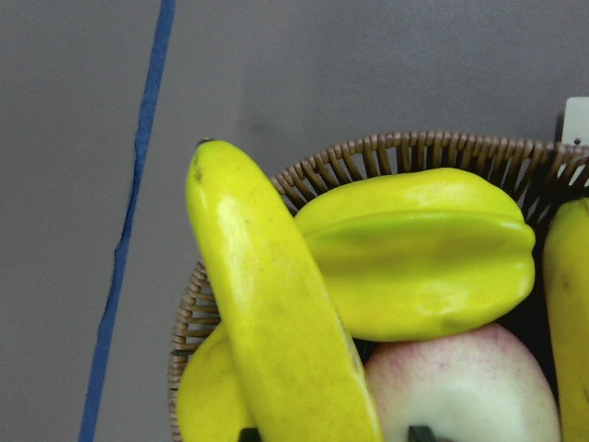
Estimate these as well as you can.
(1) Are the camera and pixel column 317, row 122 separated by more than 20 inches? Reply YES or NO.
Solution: NO
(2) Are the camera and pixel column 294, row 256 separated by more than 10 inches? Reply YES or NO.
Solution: NO
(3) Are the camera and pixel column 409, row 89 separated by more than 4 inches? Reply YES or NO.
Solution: YES
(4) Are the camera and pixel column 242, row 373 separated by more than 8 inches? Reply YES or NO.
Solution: NO
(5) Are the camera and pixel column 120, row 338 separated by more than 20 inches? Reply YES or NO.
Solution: NO
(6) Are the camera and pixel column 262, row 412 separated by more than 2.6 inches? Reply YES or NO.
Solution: YES
